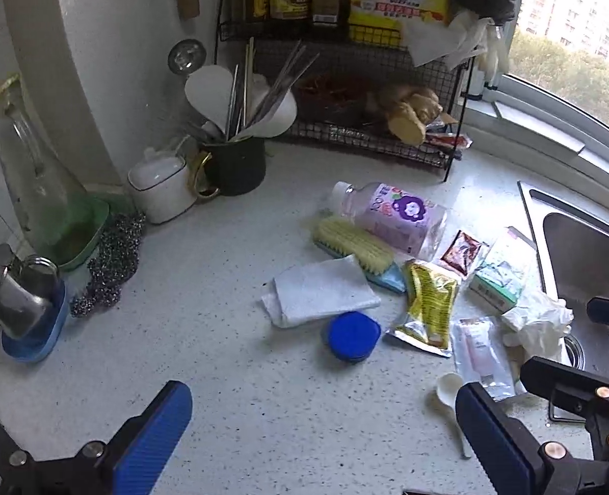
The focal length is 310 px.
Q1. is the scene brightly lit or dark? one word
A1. Bright

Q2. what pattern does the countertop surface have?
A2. It's a pale surface with small dark speckles.

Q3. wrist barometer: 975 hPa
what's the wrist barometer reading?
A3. The wrist barometer reads 975 hPa.

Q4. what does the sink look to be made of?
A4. Stainless steel

Q5. am i right that the white speckled counter seen at 240,408 is further from camera than point 187,329
Yes or no?
A5. no

